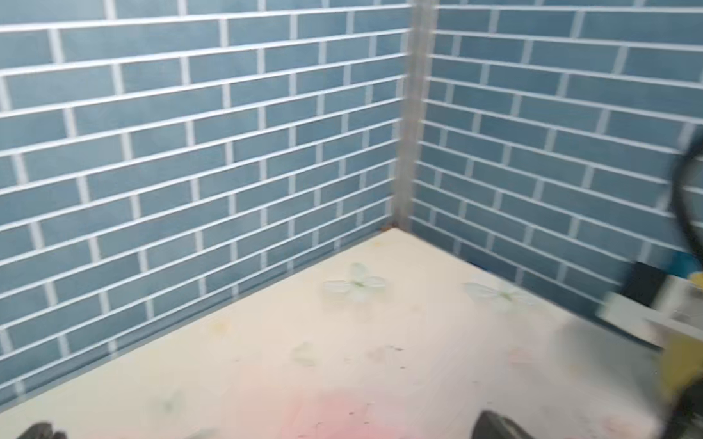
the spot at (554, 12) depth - 68.1cm.
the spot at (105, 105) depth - 45.7cm.
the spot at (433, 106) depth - 85.1cm.
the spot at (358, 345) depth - 64.4cm.
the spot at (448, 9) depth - 77.4cm.
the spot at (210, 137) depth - 57.8cm.
